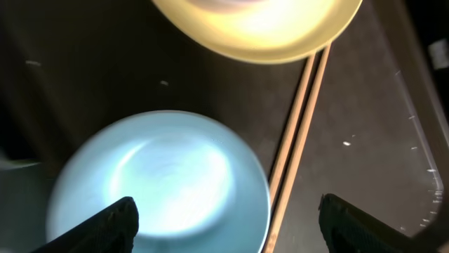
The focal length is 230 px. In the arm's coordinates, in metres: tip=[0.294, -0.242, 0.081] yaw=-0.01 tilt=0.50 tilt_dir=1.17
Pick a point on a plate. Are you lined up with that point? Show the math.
Plate: at (167, 158)
Spot straight below the gripper: (202, 171)
Error right in the image ≈ -0.026 m
Error up in the image ≈ 0.010 m
Image right, in the arm's axes = (cos(yaw), sin(yaw)) = (cos(-0.01), sin(-0.01)) = (1.000, -0.010)
Image up, in the arm's axes = (-sin(yaw), cos(yaw)) = (0.010, 1.000)
Move = error right × image right + error up × image up = -0.026 × (1.000, -0.010) + 0.010 × (0.010, 1.000) = (-0.026, 0.010) m
Goal = tip + move = (0.294, -0.242) + (-0.026, 0.010) = (0.268, -0.232) m
Distance to move = √((-0.026)² + 0.010²) = 0.028 m
Lined up (within 0.02 m)? 0.028 ≥ 0.02, so no
